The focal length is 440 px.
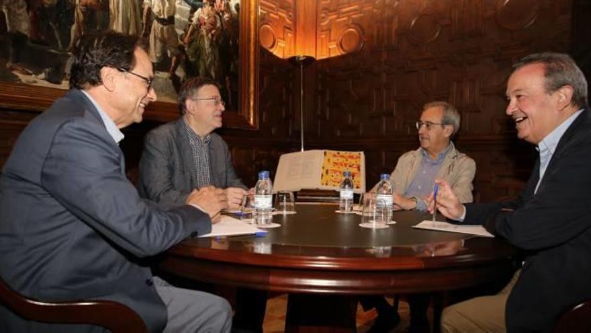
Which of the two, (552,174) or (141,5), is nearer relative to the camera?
(552,174)

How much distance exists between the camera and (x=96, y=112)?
4.98 ft

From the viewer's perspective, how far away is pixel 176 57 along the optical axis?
13.8 feet

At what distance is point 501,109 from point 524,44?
58 cm

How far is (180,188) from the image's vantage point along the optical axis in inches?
110

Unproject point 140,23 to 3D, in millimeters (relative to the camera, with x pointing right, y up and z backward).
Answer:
(-1384, 1273, -3910)

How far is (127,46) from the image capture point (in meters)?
1.65

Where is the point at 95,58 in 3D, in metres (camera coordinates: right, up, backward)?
(-0.71, 0.39, -1.56)

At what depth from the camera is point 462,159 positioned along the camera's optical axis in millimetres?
3211

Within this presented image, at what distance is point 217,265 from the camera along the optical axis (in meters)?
1.42

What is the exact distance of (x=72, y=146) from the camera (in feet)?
4.17

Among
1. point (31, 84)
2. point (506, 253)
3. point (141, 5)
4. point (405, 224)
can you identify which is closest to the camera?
point (506, 253)

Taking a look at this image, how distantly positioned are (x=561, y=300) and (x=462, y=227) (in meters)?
0.54

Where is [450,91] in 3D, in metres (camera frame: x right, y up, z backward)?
(1.52, 0.73, -4.29)

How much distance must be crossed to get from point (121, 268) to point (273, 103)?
398 cm

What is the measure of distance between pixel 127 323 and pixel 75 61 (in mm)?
965

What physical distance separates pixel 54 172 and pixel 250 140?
12.4ft

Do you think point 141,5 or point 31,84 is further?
point 141,5

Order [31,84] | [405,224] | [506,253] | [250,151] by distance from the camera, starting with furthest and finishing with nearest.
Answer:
[250,151], [31,84], [405,224], [506,253]

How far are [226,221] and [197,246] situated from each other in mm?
485

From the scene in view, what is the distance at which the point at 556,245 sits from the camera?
1522 millimetres

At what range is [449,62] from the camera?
431 cm

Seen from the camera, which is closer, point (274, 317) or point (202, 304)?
point (202, 304)
